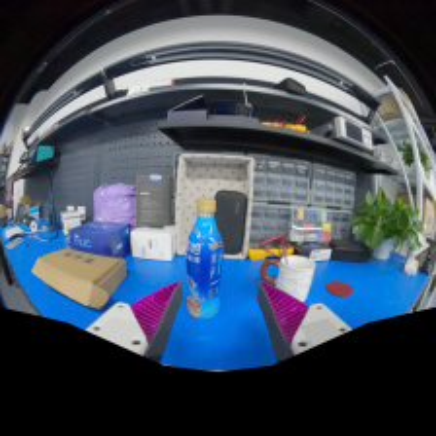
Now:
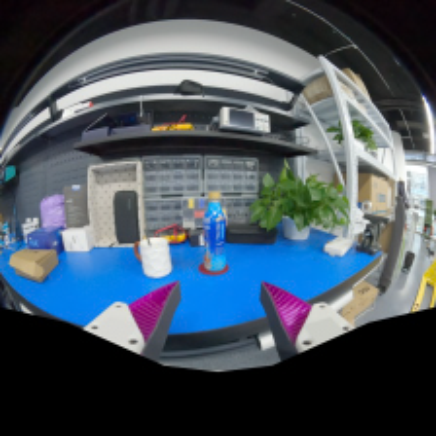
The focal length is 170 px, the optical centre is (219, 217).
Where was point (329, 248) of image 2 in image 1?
[407, 268]
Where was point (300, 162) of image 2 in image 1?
[377, 179]
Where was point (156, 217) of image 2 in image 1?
[259, 225]
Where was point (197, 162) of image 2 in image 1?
[306, 169]
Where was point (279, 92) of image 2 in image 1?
[356, 105]
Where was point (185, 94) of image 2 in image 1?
[292, 93]
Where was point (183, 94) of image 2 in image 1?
[289, 92]
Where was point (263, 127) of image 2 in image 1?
[368, 144]
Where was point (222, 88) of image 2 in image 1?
[312, 93]
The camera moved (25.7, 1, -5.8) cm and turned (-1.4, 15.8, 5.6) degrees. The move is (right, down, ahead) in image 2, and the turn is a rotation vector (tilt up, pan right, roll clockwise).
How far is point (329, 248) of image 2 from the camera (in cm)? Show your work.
Match in image 1: (407, 268)
Lens distortion: too large to triangulate
Depth by eye ~ 52.1 cm
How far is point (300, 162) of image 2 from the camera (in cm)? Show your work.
Match in image 1: (377, 179)
Lens distortion: too large to triangulate
Depth by eye ~ 105.3 cm
